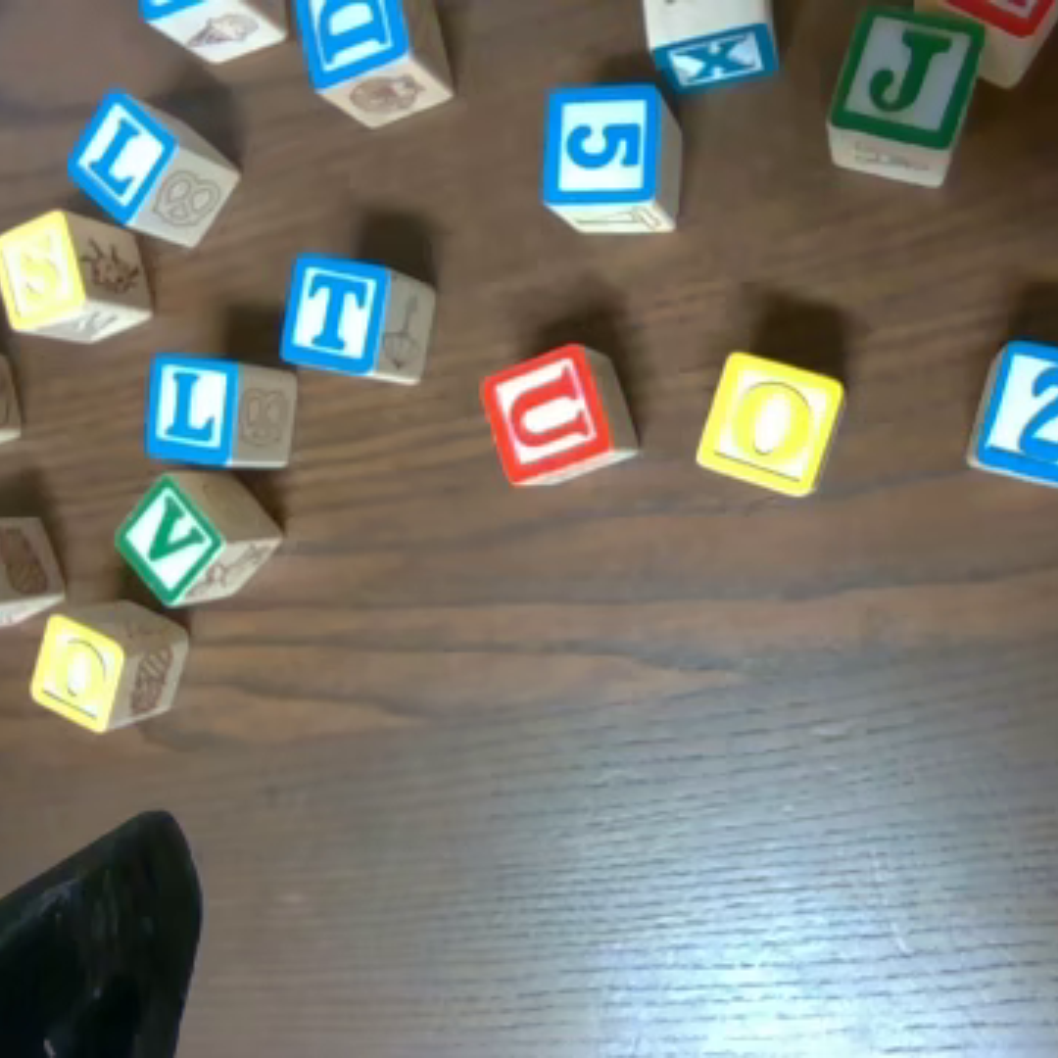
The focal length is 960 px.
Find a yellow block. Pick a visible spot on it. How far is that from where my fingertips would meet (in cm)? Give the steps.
Where the fingertips would meet: at (619, 874), depth ≈ 9.5 cm
Yellow block: at (771, 424), depth ≈ 23.6 cm
Forward = object depth - fingertip depth = 23.6 - 9.5 = 14.1 cm
Right of the fingertips ≈ 3.7 cm
Down from the fingertips ≈ -6.0 cm
Total distance = √(forward² + right² + down²) = √(14.1² + 3.7² + (-6.0)²) = 15.8 cm
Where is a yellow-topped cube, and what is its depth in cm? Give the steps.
Location: (66, 260)
Edges: (53, 212), (90, 342)
Apparent size = √((90 - 53)² + (342 - 212)²) = 135 px
True size ≈ 4.1 cm
Depth = focal length · true size / apparent size = 960 · 4.1 / 135 = 29.2 cm
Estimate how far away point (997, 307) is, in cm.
25.0
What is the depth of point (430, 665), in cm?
29.6
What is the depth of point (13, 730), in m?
0.339
